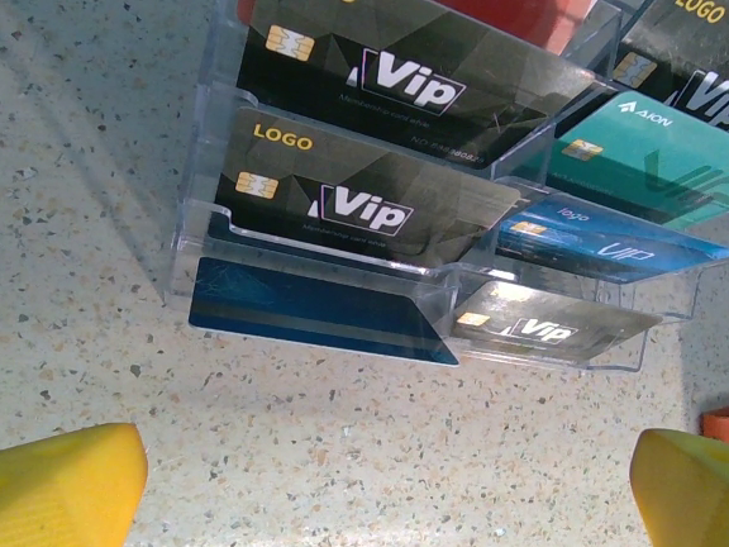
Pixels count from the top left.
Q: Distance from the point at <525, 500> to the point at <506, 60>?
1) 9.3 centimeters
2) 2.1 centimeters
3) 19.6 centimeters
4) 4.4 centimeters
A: 3
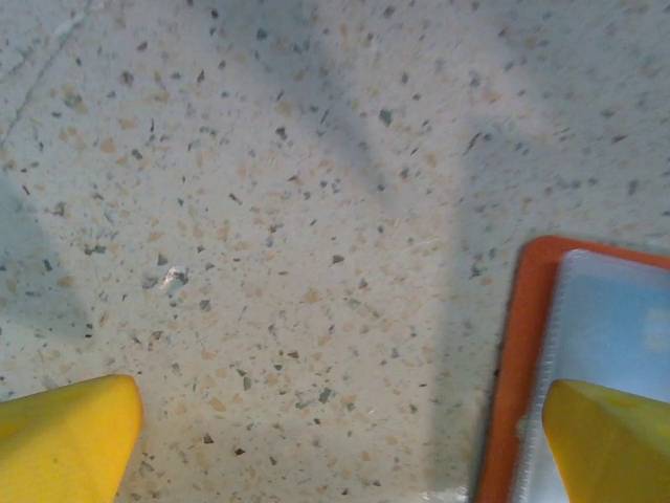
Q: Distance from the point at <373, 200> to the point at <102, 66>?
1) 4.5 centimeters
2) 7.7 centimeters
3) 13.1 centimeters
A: 2
